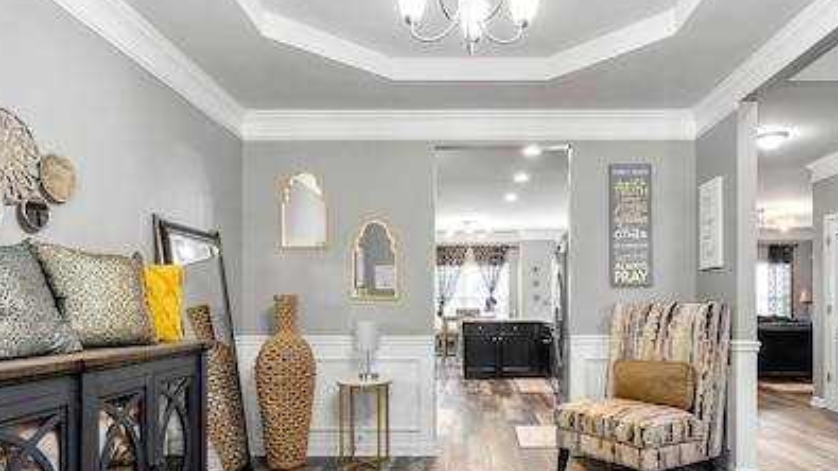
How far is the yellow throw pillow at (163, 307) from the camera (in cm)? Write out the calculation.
Edges: (163, 264), (165, 342)
True size ≈ 35.0 cm
Size in the image = √((165 - 163)² + (342 - 264)²) = 78 px
Focal length ≈ 580 px
Distance = focal length × true size / size in the image = 580 × 35.0 / 78 = 260.3 cm
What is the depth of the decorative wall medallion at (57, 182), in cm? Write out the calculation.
Edges: (57, 153), (57, 204)
True size ≈ 20.0 cm
Size in the image = 204 - 153 = 51 px
Distance = focal length × true size / size in the image = 580 × 20.0 / 51 = 227.5 cm
